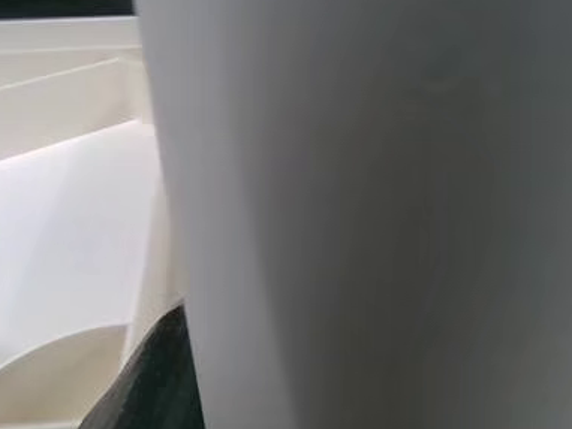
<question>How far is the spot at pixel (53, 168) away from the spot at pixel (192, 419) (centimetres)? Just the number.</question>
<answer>22.8</answer>
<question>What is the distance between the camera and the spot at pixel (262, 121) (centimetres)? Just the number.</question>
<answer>4.9</answer>
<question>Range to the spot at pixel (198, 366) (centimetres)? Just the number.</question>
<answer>6.1</answer>
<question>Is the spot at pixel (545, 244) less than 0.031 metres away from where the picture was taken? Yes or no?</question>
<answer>No</answer>
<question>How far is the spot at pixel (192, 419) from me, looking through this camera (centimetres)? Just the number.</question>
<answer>6.1</answer>
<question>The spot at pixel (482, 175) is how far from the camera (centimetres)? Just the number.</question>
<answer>4.8</answer>
